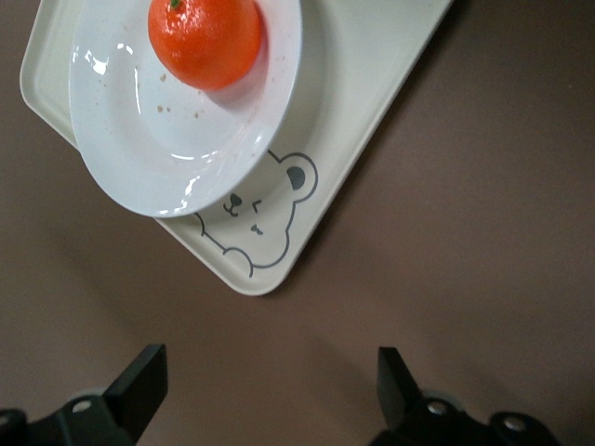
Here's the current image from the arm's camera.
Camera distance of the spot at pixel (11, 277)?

42.4 centimeters, roughly.

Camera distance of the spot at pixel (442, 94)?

21.5 centimeters, roughly.

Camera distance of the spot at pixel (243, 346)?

28.2 centimeters, roughly.

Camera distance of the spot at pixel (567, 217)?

19.0 centimeters, roughly.

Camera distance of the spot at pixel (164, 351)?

15.0 centimeters, roughly.

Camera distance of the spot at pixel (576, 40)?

18.6 centimeters, roughly.

